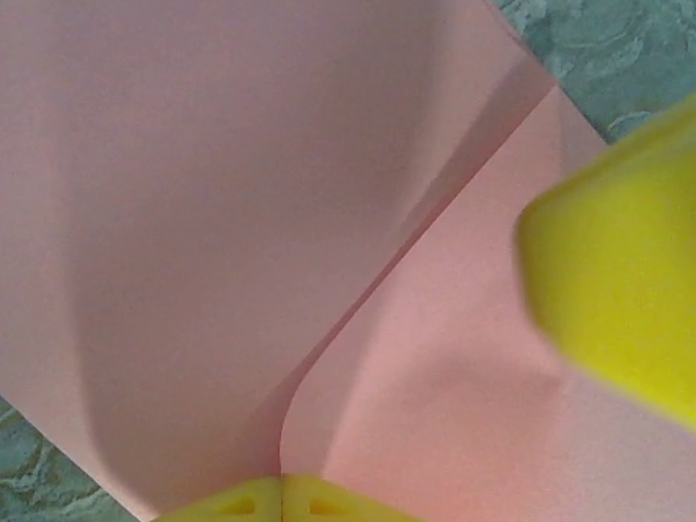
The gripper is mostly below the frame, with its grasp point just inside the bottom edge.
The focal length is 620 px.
1. Would the tool's pointing direction hit within 0.03 meters of the pink sheet @ column 192, row 164? Reply YES or NO.
NO
2. Along the approach vector, what's the offset from the TCP to the pink sheet @ column 192, row 164?
Around 0.021 meters
